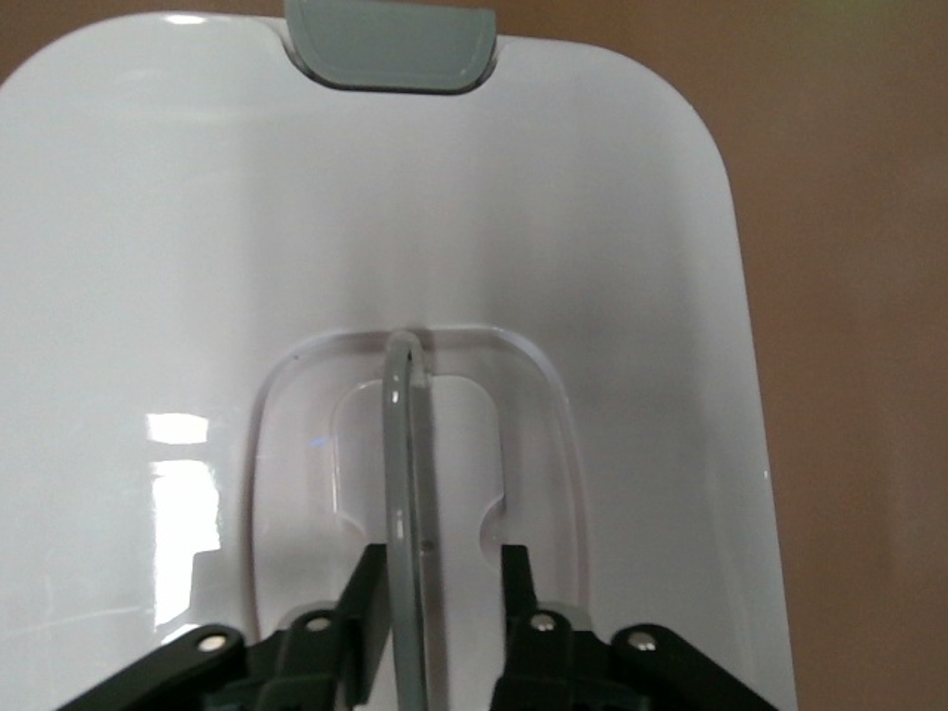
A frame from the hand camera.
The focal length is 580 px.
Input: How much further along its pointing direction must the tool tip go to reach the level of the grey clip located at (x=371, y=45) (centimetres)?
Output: ~6.2 cm.
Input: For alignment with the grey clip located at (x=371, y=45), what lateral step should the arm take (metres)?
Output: 0.030 m to the left.
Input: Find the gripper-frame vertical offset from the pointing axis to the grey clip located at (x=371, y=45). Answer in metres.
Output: 0.175 m up.
